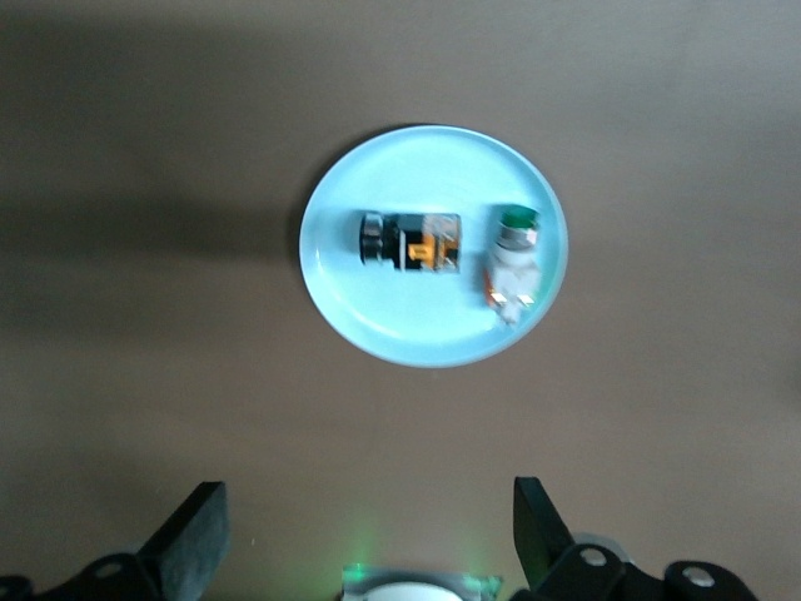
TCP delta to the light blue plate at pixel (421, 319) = Right by 0.9 inches, up by 1.2 inches, forward by 8.8 inches.
